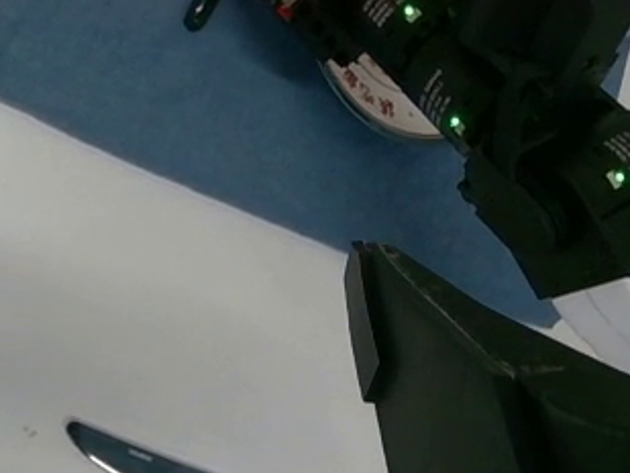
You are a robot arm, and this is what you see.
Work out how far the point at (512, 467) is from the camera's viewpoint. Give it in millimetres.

84 millimetres

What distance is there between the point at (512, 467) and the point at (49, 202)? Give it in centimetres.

41.1 centimetres

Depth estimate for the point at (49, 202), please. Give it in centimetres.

45.4 centimetres

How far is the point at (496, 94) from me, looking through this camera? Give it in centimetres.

38.6 centimetres

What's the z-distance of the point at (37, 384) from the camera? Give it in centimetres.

45.7 centimetres

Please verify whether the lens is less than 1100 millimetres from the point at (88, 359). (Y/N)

Y

